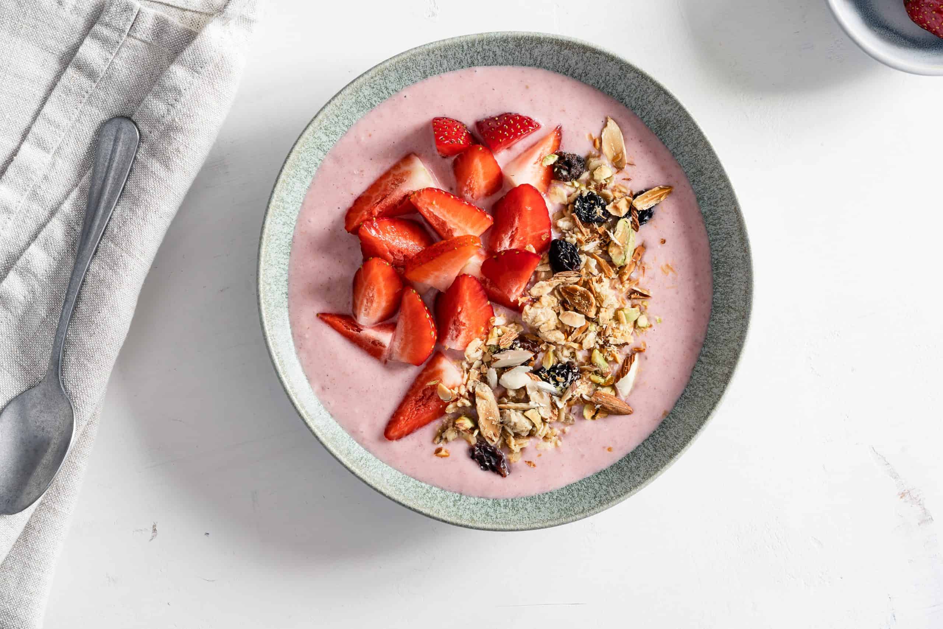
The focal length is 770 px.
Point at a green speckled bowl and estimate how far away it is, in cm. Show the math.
Pixel: (707, 199)
Opposite edges: (371, 71), (662, 467)
Span in pixels = √((662 − 371)² + (467 − 71)²) = 491 px
Real span ≈ 16.3 cm
Distance = focal length × real span / span in pixels = 770 × 16.3 / 491 = 25.6 cm
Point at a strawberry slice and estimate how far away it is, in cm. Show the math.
Pixel: (389, 192)
Opposite edges: (344, 226), (424, 166)
Span in pixels = √((424 − 344)² + (226 − 166)²) = 100 px
Real span ≈ 3.3 cm
Distance = focal length × real span / span in pixels = 770 × 3.3 / 100 = 25.4 cm
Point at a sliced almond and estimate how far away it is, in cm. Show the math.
Pixel: (487, 413)
Opposite edges: (480, 382), (494, 444)
Span in pixels = √((494 − 480)² + (444 − 382)²) = 64 px
Real span ≈ 2.1 cm
Distance = focal length × real span / span in pixels = 770 × 2.1 / 64 = 25.3 cm
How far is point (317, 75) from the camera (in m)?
0.274
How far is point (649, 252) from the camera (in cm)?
26.3
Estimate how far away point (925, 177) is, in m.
0.291
